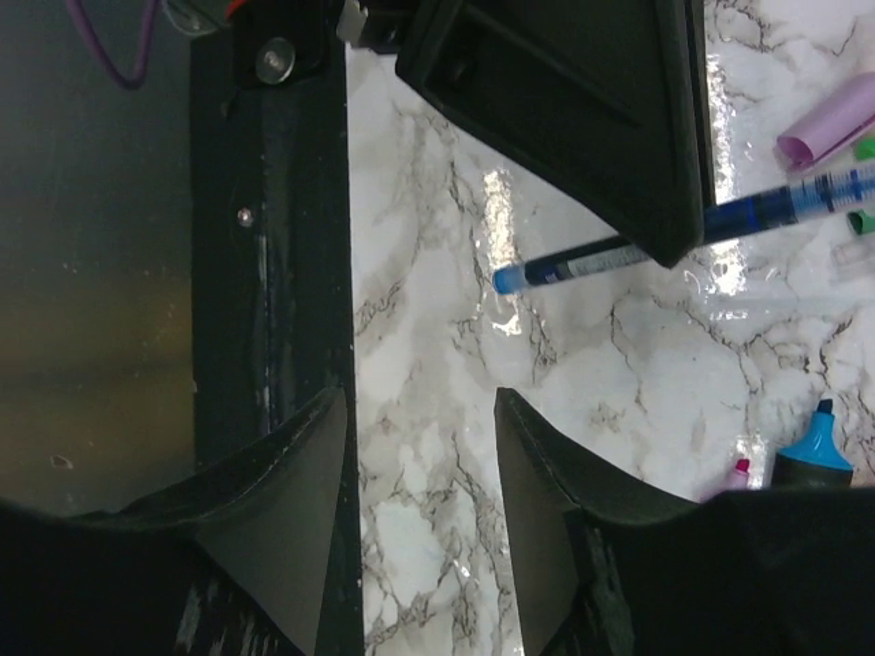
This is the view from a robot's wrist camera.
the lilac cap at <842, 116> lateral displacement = Right: 0.17 metres.
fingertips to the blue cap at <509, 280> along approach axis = 0.04 metres.
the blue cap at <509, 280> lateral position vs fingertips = Right: 0.03 metres.
